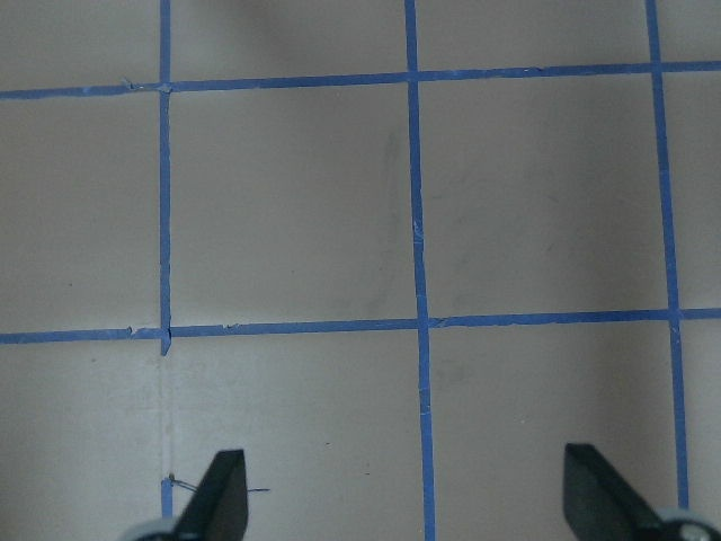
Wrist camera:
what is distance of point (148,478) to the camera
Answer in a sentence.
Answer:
It's roughly 49.7 centimetres from the lens.
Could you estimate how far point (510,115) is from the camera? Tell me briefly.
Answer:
Maybe 50.9 centimetres.
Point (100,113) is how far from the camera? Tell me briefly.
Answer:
Depth: 51.5 centimetres.
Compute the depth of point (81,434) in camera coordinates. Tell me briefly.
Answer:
Close to 50.0 centimetres.
